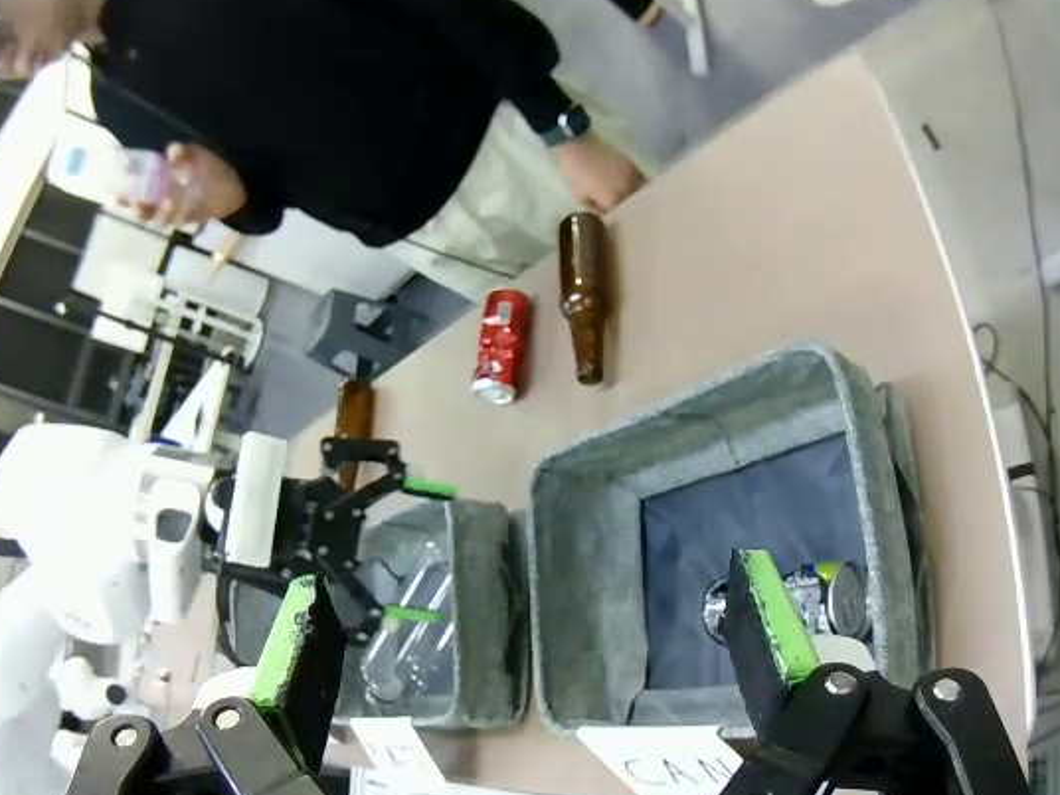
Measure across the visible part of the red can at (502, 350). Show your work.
Physical size ≈ 13.0 cm
Edges: (496, 402), (511, 290)
Size in pixels = √((511 − 496)² + (402 − 290)²) = 113 px
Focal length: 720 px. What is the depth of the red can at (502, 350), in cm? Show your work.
Distance from the camera = focal length × physical size / size in pixels = 720 × 13.0 / 113 = 82.8 cm
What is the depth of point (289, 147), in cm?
83.4
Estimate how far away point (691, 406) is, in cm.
47.9
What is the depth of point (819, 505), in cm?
47.1
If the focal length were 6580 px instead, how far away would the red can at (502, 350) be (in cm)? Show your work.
Distance from the camera = focal length × physical size / size in pixels = 6580 × 13.0 / 113 = 757.0 cm
